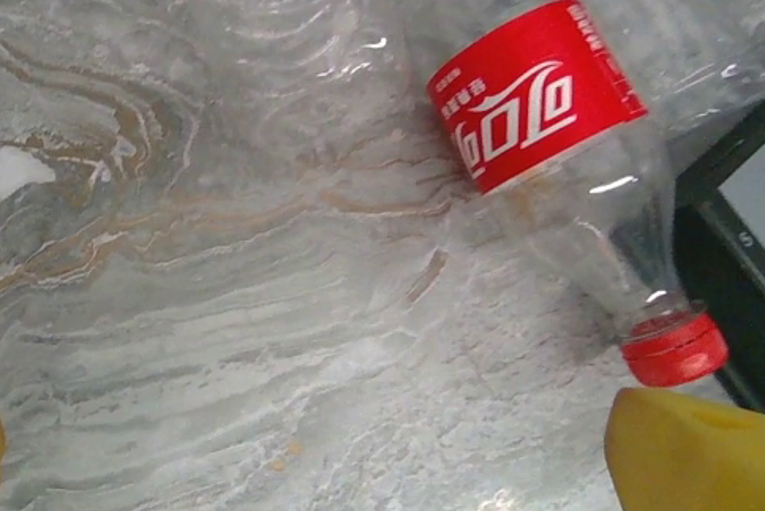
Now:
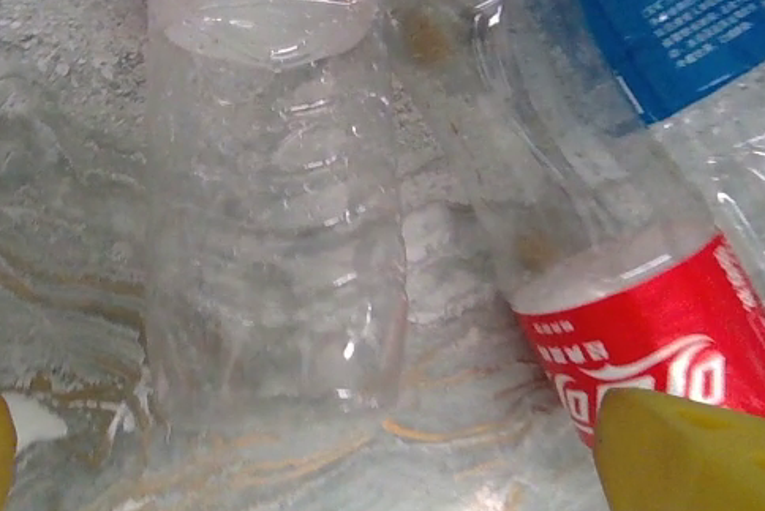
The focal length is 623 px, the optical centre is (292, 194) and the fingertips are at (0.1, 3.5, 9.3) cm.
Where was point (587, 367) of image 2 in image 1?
[472, 105]
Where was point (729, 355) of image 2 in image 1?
[575, 75]
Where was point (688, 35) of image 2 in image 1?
out of view
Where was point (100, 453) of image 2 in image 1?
[82, 196]
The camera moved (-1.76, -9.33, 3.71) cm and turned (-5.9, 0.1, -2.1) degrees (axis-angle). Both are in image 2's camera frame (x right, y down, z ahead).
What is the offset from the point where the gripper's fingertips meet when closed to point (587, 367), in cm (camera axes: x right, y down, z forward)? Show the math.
Same point in image 1: (472, 105)
Lens distortion: small
Corrected for the turn = (472, 105) rotated by (5.9, -0.1, 2.1) degrees = (479, 45)
Shift in y = 45 − 367 = -322 px
Pixels from centre = 45 − 194 = -149 px
Depth = (focal length × move down − pixels from centre × move ahead) ÷ shift = (623 × (-9.33) − (-149) × 3.71) ÷ (-322) = (-5812.59 − (-552.79)) ÷ (-322) = -5259.8 ÷ (-322) = 16.3 cm
Right of the camera = (x − centre x) × depth ÷ focal length = (587 − 292) × 16.3 ÷ 623 = 7.7 cm
Down from the camera = (y − centre y) × depth ÷ focal length = (367 − 194) × 16.3 ÷ 623 = 4.5 cm
From the fingertips = (right, down, depth) − fingertips = (7.7, 4.5, 16.3) − (0.1, 3.5, 9.3) = (7.6, 1.0, 7.0) cm
Between the fingers? no
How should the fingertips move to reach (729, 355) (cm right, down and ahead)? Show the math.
Same point in image 1: (575, 75)
Lens distortion: small
Corrected for the turn = (575, 75) rotated by (5.9, -0.1, 2.1) degrees = (586, 18)
Shift in y = 18 − 355 = -337 px
Pixels from centre = 18 − 194 = -176 px
Depth = (focal length × move down − pixels from centre × move ahead) ÷ shift = (623 × (-9.33) − (-176) × 3.71) ÷ (-337) = (-5812.59 − (-652.96)) ÷ (-337) = -5159.63 ÷ (-337) = 15.3 cm
Right of the camera ≈ 10.9 cm
Down from the camera ≈ 4.0 cm
From the fingertips = (right, down, depth) − fingertips = (10.9, 4.0, 15.3) − (0.1, 3.5, 9.3) = (10.8, 0.5, 6.0) cm
Between the fingers? no
